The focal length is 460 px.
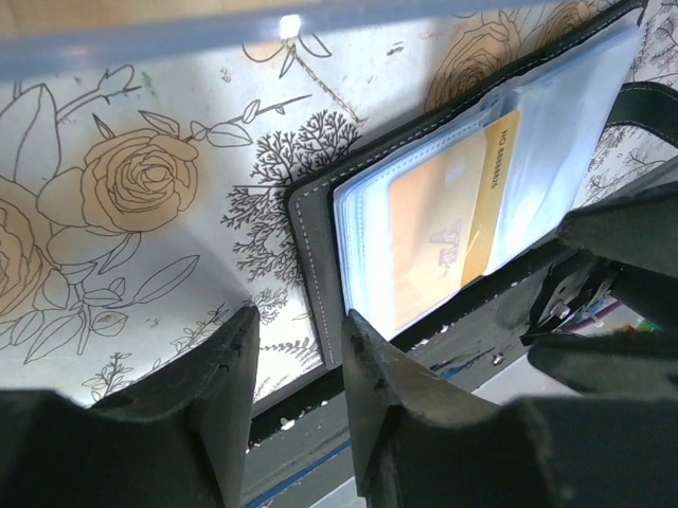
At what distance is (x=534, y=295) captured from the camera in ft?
1.004

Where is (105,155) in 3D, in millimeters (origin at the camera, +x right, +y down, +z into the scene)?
(-48, -20, 90)

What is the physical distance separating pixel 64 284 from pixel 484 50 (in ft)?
0.442

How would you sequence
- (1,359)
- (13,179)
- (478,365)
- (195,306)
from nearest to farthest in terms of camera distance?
(13,179) < (1,359) < (195,306) < (478,365)

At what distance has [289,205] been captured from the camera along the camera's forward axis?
12.6cm

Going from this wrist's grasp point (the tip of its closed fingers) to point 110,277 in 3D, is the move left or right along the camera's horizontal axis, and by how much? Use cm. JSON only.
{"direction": "left", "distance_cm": 4.2}

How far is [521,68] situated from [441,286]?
0.287 feet

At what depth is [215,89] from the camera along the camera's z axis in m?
0.097

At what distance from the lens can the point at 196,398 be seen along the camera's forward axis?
7.1 cm

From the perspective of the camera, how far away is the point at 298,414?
215mm

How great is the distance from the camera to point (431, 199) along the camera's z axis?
0.154 m

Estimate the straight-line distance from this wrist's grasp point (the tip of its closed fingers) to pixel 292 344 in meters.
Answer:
0.030

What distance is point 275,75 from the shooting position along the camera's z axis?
0.104 meters

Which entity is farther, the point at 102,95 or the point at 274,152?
the point at 274,152

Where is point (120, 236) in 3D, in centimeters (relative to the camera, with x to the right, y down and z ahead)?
(-5.1, -0.4, 10.3)

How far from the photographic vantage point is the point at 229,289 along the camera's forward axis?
136mm

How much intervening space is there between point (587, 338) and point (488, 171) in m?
0.064

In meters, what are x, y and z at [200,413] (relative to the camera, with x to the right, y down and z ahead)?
(-0.020, 0.022, 0.062)

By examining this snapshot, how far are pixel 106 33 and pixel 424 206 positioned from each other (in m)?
0.105

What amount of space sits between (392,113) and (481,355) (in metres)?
0.224

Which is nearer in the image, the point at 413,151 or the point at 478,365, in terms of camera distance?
the point at 413,151

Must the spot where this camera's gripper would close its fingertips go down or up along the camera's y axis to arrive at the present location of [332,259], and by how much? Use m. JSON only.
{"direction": "up", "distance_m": 0.018}

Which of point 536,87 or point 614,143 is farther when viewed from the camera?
point 614,143

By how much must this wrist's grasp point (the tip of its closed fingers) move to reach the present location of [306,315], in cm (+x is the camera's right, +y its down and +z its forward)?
(0.2, 0.3, 2.0)

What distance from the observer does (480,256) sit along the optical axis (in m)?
0.202

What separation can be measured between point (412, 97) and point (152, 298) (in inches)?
3.69

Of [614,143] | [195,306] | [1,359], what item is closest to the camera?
[1,359]
